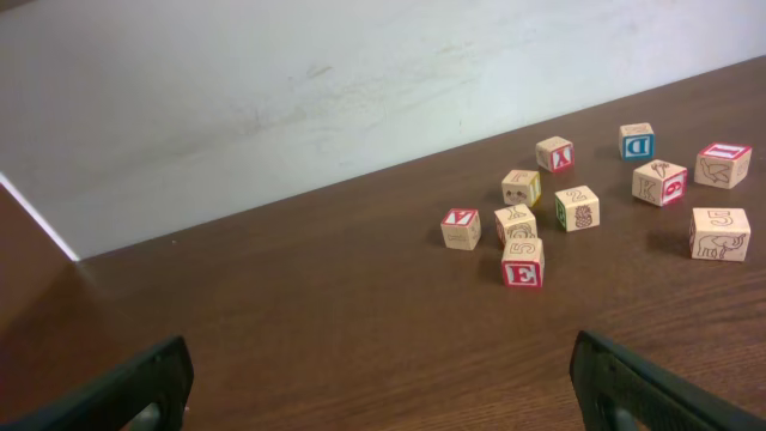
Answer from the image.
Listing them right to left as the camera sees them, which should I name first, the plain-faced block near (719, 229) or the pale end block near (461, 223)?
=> the plain-faced block
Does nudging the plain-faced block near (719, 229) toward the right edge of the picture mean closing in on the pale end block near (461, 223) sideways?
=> no
